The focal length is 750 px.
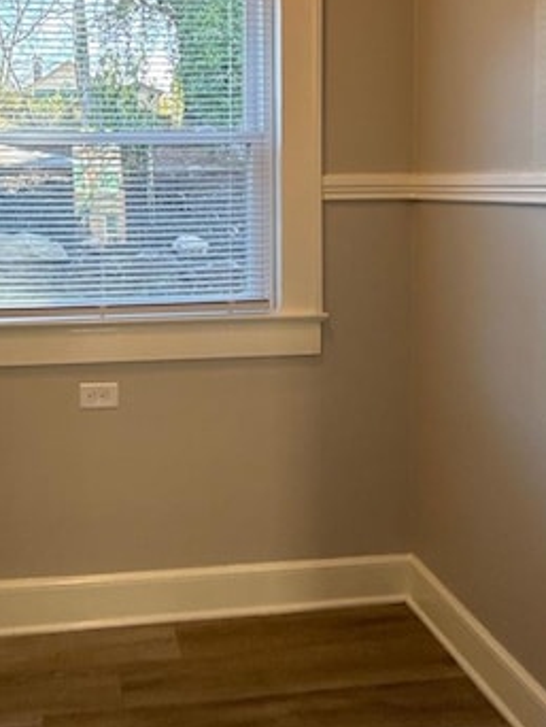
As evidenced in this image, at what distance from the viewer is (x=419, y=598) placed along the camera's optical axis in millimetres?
2661

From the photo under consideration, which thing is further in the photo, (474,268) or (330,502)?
(330,502)

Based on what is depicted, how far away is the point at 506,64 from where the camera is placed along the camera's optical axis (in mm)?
1927

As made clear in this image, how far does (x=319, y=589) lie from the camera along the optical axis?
8.61 ft

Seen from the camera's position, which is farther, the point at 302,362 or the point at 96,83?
the point at 302,362

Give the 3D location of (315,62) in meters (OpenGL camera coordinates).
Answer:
(0.13, 0.92, -2.21)

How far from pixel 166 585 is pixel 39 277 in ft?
3.38

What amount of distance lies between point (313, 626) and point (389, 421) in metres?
0.66

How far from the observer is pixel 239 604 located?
255cm

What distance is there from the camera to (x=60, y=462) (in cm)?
229

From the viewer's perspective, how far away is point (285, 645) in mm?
2434

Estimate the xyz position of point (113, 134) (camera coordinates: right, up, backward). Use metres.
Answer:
(-0.48, 0.69, -2.13)

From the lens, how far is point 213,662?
232cm

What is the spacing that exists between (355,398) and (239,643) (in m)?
0.80

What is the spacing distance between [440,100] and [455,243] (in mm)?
423

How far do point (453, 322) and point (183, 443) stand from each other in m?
0.88

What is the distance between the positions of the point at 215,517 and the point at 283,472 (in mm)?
254

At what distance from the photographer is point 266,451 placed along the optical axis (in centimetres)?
248

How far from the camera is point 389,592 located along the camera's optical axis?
8.88ft

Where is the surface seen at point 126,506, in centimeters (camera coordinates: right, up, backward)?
(-47, -42, -238)
